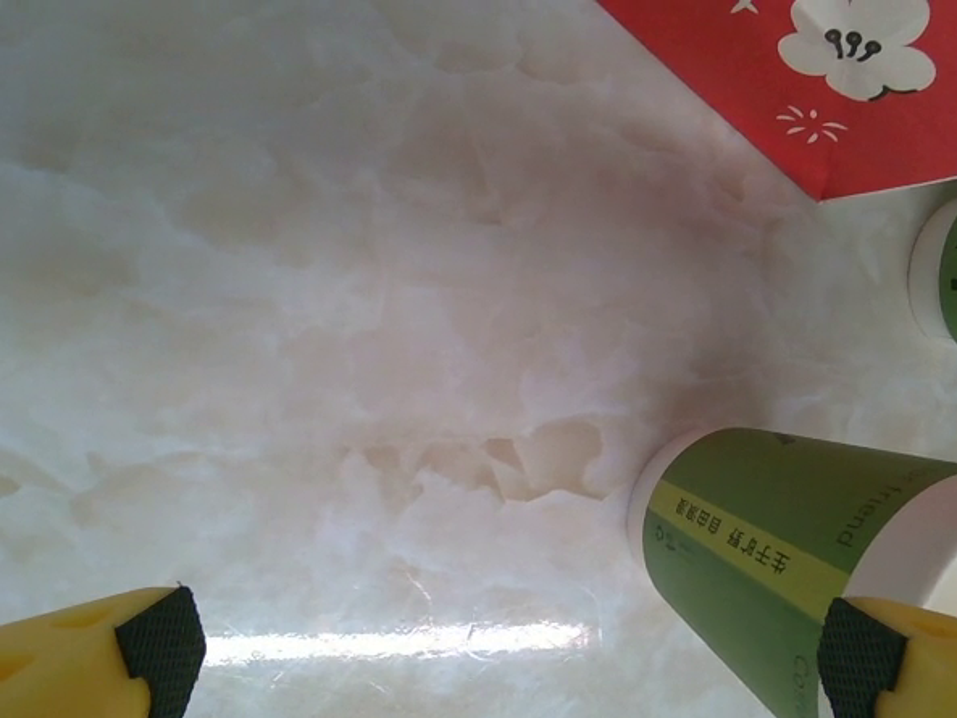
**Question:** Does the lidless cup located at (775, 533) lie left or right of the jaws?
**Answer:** Confirmed: right.

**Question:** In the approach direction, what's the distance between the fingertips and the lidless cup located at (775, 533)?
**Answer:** Approx. 5 centimetres.

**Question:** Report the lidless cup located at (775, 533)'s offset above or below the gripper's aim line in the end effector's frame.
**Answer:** Shift 2 centimetres down.

